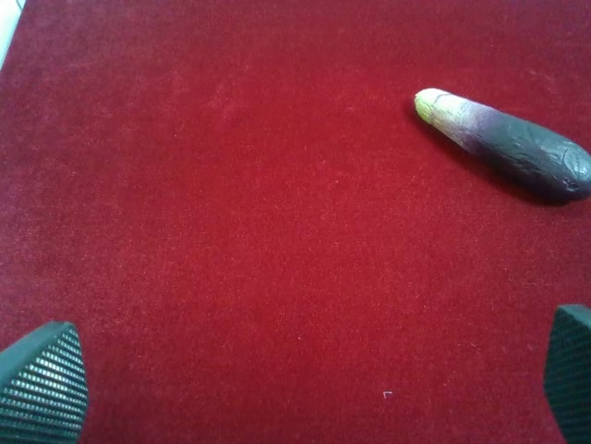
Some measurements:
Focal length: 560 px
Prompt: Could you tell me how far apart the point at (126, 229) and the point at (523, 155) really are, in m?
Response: 0.299

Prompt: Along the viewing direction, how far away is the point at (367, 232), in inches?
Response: 16.6

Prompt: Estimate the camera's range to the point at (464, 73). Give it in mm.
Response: 513

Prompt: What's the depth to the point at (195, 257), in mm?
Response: 413

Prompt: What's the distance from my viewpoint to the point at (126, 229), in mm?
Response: 427

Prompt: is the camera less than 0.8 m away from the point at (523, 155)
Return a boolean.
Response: true

